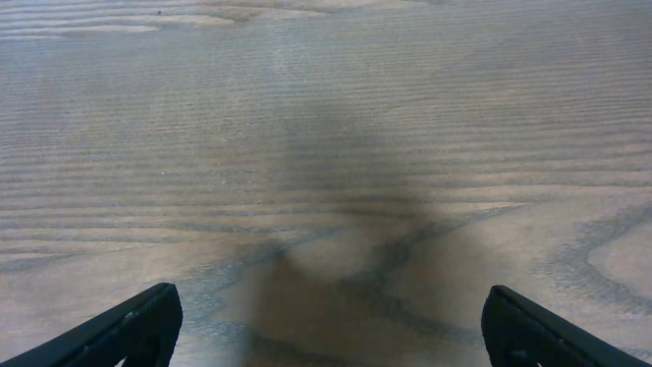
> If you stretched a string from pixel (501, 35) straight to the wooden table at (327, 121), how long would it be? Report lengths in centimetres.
15.5
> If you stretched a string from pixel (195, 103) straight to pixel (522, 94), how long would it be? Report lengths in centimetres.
22.4
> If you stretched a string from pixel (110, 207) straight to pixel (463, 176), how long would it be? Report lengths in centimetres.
21.0
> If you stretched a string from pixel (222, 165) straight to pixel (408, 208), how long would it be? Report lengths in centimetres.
11.5
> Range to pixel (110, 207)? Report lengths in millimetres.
194
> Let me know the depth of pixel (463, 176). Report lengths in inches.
7.8
